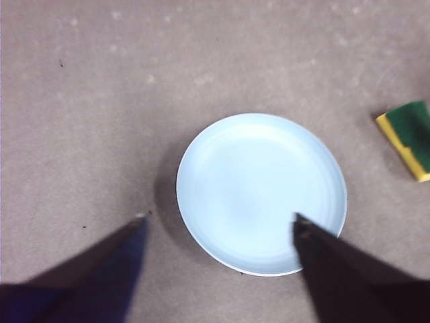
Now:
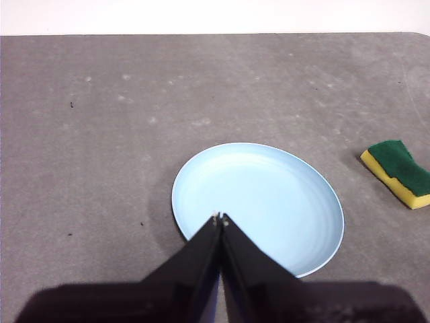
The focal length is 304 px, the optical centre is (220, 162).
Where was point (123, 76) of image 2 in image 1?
[113, 14]
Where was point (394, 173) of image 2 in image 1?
[409, 143]
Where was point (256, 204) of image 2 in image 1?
[260, 184]
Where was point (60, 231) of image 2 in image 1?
[74, 223]
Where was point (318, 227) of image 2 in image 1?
[320, 210]
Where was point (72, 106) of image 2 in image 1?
[62, 66]
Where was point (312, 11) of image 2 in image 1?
out of view
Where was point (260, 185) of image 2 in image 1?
[266, 161]
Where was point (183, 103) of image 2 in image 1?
[183, 52]
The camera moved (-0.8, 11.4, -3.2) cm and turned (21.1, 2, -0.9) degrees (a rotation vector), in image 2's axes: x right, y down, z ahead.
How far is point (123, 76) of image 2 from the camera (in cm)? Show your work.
In image 1: (113, 14)
Lens distortion: small
Corrected for the turn = (113, 14) rotated by (-21.1, -2, 0.9) degrees = (113, 134)
Shift in y = 134 − 76 = 58 px
Pixels from centre = 134 − 162 = -28 px
Depth = (focal length × move down − pixels from centre × move ahead) / shift = (304 × 11.4 − (-28) × (-3.2)) / 58 = (3465.6 − 89.6) / 58 = 3376 / 58 = 58.2 cm
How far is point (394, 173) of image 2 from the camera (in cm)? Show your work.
In image 1: (409, 143)
Lens distortion: small
Corrected for the turn = (409, 143) rotated by (-21.1, -2, 0.9) degrees = (402, 260)
Shift in y = 260 − 173 = 87 px
Pixels from centre = 260 − 162 = 98 px
Depth = (focal length × move down − pixels from centre × move ahead) / shift = (304 × 11.4 − 98 × (-3.2)) / 87 = (3465.6 − (-313.6)) / 87 = 3779.2 / 87 = 43.4 cm
